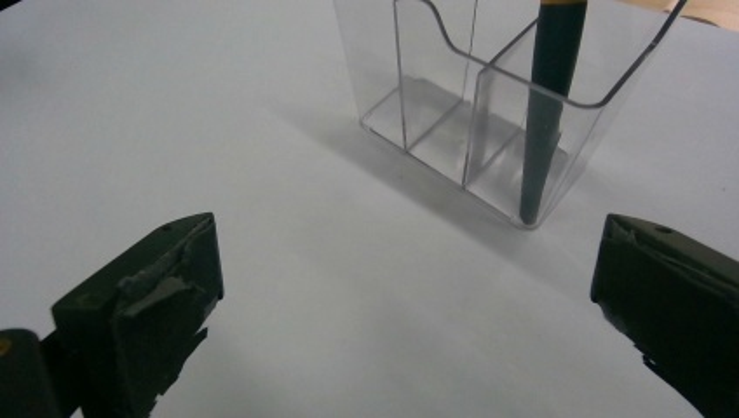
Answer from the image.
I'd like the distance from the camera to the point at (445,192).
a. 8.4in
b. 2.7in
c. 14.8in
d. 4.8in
a. 8.4in
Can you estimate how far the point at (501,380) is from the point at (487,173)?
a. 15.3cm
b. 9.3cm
b. 9.3cm
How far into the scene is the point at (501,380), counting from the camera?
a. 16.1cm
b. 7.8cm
a. 16.1cm
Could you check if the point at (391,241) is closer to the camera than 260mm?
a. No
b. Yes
b. Yes
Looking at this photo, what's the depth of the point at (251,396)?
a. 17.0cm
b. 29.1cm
a. 17.0cm
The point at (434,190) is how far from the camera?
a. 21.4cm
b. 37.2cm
a. 21.4cm
